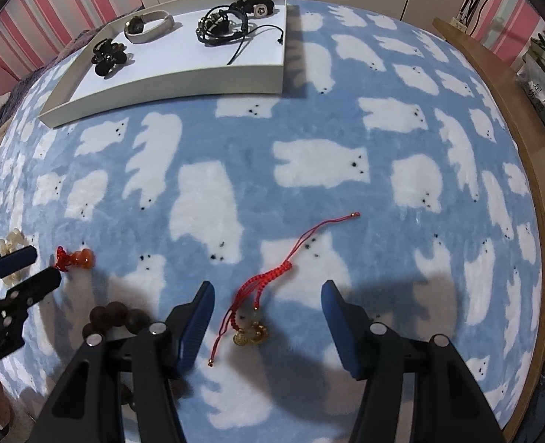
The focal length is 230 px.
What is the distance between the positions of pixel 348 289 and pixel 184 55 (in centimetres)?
29.1

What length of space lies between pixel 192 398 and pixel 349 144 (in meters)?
0.228

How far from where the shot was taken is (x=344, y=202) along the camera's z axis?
0.511 feet

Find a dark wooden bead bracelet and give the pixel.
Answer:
(118, 315)

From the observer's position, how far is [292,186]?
0.159 meters

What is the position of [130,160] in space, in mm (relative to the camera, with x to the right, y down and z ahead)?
(-125, -54, 167)

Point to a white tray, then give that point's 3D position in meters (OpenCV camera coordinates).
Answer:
[162,92], at (-0.102, -0.122, 0.171)

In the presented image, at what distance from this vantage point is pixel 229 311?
0.137 m

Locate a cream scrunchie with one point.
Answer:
(12, 240)

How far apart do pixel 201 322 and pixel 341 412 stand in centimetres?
12.6

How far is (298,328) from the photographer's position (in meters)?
0.135

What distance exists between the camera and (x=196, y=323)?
0.086m

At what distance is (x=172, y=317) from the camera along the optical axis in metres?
0.083

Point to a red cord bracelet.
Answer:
[266,277]

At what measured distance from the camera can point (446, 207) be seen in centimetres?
15.3

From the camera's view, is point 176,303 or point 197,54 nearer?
point 176,303

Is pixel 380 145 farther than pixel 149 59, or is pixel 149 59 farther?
pixel 149 59

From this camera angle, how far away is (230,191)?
15.9 centimetres

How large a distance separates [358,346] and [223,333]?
0.092m

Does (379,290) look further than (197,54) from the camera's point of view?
No

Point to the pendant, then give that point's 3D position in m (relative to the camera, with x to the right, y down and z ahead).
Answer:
[81, 257], at (-0.162, 0.030, 0.141)

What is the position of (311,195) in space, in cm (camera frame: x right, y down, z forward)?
(2.7, -1.8, 15.7)
